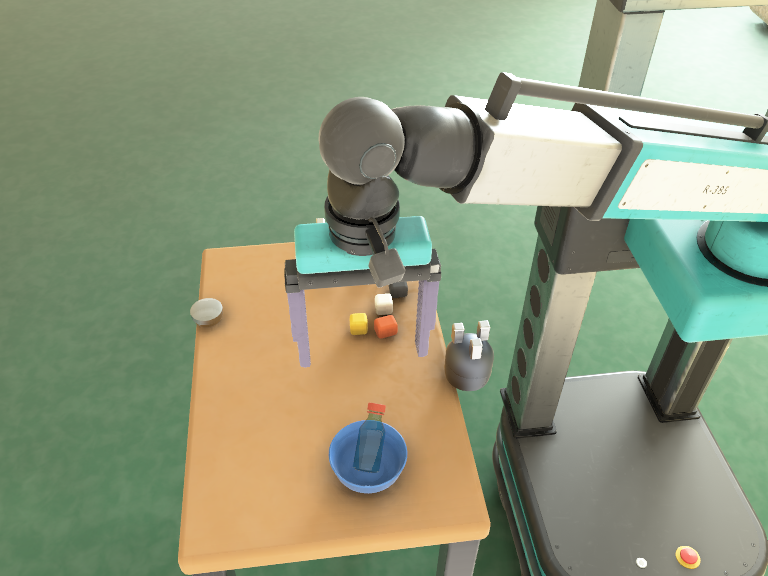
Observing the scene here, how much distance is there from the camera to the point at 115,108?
3.191m

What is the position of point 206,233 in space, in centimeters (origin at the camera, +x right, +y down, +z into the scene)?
(-64.1, -19.7, 257.2)

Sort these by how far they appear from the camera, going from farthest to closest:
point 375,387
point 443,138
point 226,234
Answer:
1. point 226,234
2. point 375,387
3. point 443,138

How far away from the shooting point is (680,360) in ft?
5.149

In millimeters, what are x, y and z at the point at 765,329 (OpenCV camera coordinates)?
(553, 60, 1032)

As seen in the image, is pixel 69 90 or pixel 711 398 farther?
pixel 69 90

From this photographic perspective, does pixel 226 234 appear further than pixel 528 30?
No

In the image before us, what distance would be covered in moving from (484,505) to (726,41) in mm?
3598

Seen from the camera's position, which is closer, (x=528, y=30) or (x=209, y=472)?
(x=209, y=472)

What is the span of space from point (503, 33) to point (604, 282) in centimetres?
190.7

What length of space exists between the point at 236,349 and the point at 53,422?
3.712 ft

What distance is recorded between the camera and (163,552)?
1.716 meters

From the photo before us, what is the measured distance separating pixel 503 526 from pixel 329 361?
90.0cm

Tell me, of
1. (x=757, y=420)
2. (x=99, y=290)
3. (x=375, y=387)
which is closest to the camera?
(x=375, y=387)

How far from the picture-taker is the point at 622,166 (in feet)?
2.342

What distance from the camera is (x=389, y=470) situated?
3.150ft

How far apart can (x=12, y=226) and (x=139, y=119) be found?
0.793 m

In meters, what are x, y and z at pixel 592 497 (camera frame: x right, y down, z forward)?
(0.448, 0.450, 1.530)

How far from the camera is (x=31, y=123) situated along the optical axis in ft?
10.157

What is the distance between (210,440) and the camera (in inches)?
39.57

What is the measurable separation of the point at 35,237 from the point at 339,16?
84.04 inches

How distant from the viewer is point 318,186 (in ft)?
9.125

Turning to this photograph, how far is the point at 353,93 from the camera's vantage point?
10.835 feet
